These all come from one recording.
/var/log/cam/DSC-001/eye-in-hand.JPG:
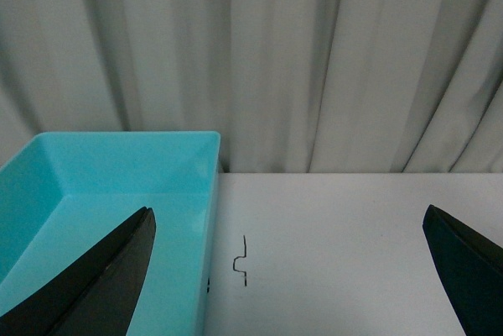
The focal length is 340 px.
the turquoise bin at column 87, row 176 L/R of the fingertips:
left
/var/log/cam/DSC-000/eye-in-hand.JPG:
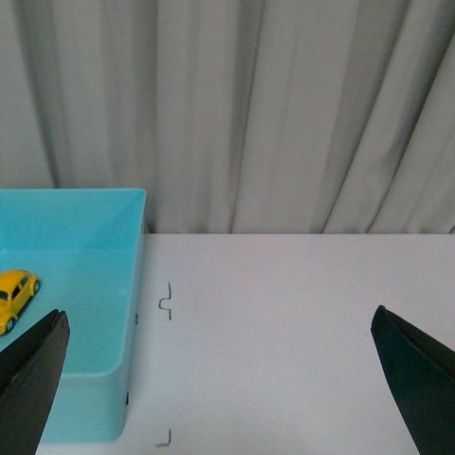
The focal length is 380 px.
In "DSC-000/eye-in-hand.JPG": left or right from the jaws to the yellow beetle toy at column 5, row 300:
left
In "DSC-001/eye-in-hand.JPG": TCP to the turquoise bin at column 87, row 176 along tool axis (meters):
0.305
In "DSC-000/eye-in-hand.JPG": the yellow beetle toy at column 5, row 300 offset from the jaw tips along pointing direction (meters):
0.259
